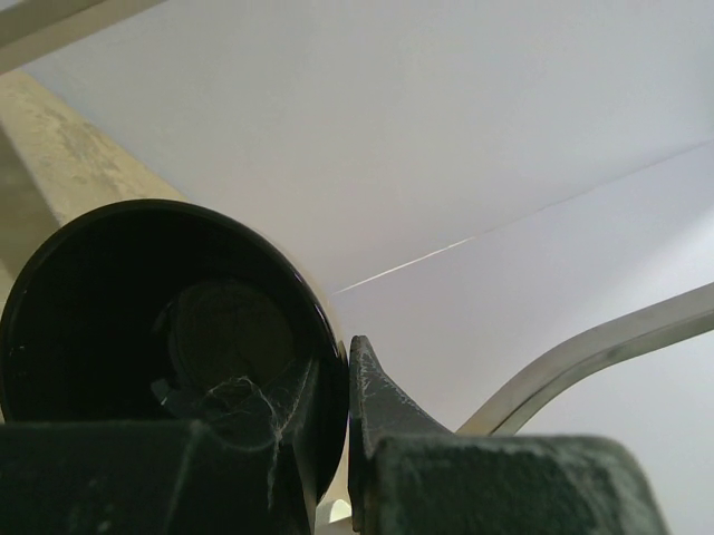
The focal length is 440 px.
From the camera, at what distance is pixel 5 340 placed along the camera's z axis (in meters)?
0.120

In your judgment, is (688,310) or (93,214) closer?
(93,214)

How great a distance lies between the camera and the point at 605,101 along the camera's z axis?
0.608m

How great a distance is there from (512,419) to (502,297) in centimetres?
72.9

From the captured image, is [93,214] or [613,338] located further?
[613,338]

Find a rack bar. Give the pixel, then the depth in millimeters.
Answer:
[602, 352], 183 millimeters

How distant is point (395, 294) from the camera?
0.926 m

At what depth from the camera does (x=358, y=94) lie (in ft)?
1.446

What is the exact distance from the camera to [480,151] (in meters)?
0.620

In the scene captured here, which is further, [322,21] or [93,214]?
[322,21]

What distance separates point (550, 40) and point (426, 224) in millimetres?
381

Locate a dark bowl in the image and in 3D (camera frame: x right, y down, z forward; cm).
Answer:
(134, 323), at (-8.2, 1.9, 15.5)

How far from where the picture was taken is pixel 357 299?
0.937 meters

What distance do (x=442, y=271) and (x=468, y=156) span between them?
0.342 meters

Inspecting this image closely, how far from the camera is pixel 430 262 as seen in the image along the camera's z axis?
0.934 meters

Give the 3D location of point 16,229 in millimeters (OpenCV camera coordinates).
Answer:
(-130, -16, 161)

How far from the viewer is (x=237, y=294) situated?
164mm

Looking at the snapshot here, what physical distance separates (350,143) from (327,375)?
43.7 centimetres

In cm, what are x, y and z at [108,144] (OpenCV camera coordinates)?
(-21.6, -10.8, 36.5)
